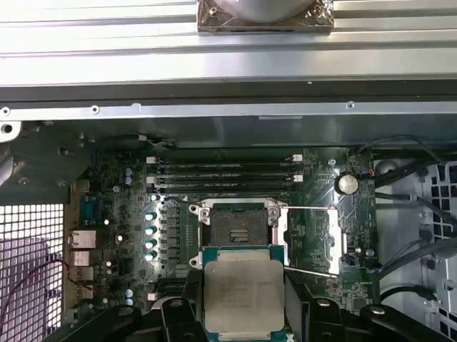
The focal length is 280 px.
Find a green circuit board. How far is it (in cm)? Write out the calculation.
Location: (137, 187)
Opposite edges: (96, 230), (375, 230)
Size in pixels = 375 - 96 = 279 px
Physical size ≈ 28.4 cm
Depth = focal length · physical size / size in pixels = 280 · 28.4 / 279 = 28.5 cm
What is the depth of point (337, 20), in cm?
33.3
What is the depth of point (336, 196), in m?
0.29
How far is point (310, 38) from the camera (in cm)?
33.2
